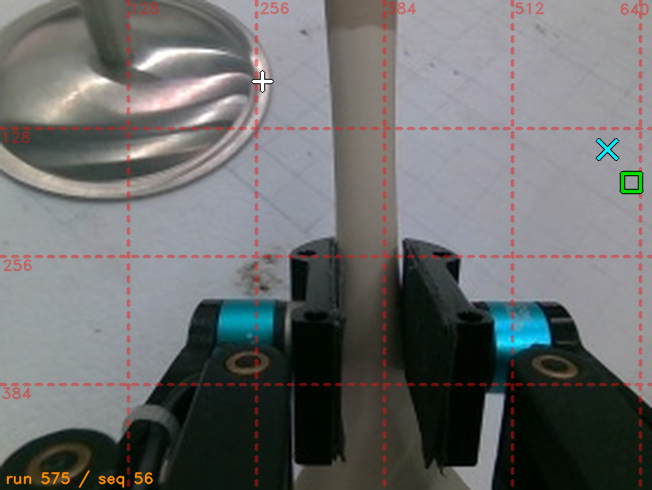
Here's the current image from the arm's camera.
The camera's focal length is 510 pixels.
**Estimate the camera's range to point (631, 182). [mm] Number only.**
262

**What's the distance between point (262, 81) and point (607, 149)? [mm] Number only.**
186

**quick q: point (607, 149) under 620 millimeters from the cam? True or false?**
true

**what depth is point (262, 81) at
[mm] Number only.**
268

